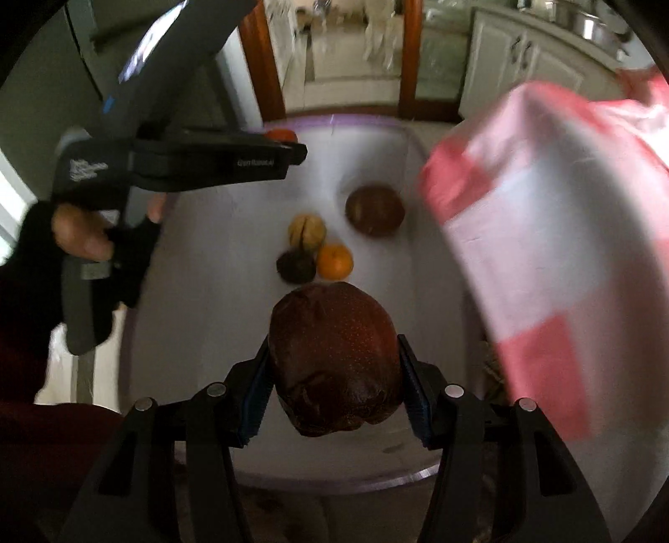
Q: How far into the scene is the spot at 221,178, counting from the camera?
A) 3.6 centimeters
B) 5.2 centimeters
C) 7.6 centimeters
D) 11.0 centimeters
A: D) 11.0 centimeters
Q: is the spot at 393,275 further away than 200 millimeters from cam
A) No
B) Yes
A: B) Yes
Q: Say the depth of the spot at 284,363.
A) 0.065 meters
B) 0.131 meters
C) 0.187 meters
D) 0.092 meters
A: D) 0.092 meters
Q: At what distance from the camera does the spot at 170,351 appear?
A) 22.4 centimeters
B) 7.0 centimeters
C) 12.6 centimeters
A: A) 22.4 centimeters
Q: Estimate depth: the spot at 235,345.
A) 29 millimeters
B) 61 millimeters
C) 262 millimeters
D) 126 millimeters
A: C) 262 millimeters
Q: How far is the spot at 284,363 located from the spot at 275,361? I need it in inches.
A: 0.2 inches
